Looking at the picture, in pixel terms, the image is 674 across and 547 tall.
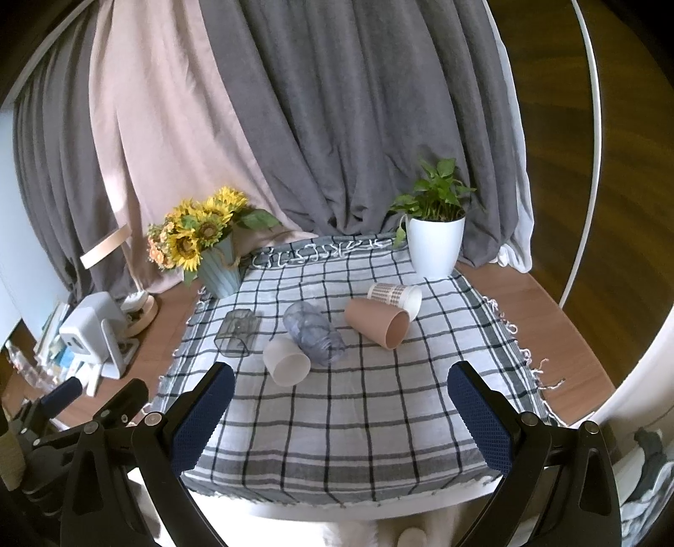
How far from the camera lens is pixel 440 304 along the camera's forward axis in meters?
0.52

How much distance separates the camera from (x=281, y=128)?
507 mm

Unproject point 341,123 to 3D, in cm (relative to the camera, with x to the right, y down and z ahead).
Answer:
(0.2, -41.2, 54.9)

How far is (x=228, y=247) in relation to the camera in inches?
23.52

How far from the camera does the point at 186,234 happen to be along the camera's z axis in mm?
464

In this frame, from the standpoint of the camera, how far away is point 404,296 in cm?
46.4

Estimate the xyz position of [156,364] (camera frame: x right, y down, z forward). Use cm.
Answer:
(-43.7, 17.8, 48.4)

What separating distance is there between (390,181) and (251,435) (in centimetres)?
65.3

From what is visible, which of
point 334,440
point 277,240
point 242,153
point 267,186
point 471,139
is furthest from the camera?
point 277,240

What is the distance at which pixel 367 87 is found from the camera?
44.7 cm

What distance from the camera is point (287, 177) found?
61.2 cm

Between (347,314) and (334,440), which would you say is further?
(347,314)

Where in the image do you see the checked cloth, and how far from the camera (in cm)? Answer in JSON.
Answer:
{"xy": [358, 428], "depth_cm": 33.6}

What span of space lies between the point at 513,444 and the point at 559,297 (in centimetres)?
60.4

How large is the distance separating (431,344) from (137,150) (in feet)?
2.84

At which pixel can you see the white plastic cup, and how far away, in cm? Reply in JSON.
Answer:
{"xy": [286, 361], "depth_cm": 38.9}

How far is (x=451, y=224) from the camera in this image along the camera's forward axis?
493 mm

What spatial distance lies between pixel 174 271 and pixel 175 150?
0.42m

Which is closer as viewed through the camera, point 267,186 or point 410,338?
point 410,338
